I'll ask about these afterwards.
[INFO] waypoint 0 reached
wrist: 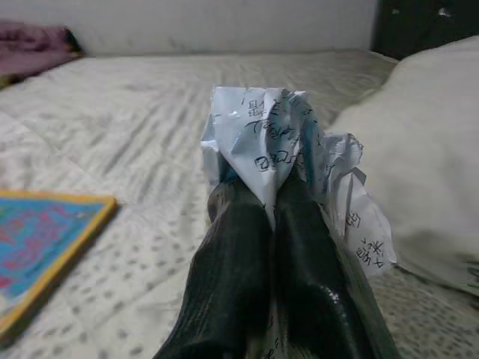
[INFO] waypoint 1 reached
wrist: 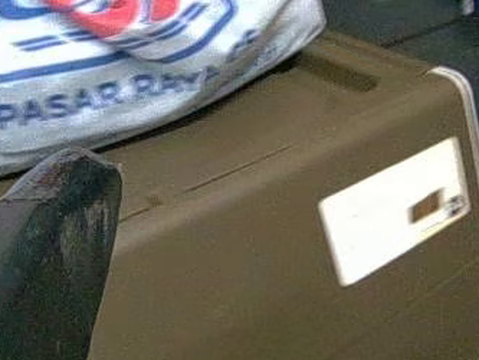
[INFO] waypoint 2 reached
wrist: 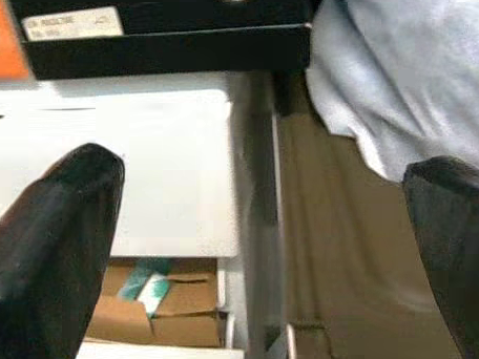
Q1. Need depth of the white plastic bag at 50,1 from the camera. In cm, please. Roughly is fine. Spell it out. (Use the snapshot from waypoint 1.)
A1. thirty-two centimetres

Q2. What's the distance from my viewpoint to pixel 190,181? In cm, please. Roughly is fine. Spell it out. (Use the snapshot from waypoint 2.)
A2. thirty-three centimetres

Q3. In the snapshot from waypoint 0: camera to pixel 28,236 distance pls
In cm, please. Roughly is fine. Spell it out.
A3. thirty centimetres

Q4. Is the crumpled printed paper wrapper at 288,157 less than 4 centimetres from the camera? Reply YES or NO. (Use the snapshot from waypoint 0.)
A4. NO

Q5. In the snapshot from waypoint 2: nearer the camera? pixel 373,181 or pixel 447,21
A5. pixel 447,21

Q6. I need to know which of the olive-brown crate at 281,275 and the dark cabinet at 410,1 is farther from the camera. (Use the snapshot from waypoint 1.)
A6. the dark cabinet

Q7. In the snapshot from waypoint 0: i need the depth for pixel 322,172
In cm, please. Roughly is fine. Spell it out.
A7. eleven centimetres

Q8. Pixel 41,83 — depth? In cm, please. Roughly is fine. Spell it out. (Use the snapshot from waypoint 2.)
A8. thirty-one centimetres

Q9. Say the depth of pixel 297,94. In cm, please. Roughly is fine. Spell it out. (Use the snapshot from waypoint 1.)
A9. forty centimetres

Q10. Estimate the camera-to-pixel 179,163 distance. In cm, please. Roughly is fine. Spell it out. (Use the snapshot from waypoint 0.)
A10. forty-five centimetres

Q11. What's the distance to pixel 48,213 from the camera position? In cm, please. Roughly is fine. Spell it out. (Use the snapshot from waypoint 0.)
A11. thirty-three centimetres

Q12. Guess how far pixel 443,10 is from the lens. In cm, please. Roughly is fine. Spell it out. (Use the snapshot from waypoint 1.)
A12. ninety centimetres

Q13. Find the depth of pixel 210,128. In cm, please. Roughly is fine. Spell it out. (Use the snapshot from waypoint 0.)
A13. nine centimetres

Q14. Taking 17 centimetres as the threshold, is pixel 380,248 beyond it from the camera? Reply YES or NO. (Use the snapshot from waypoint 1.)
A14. YES

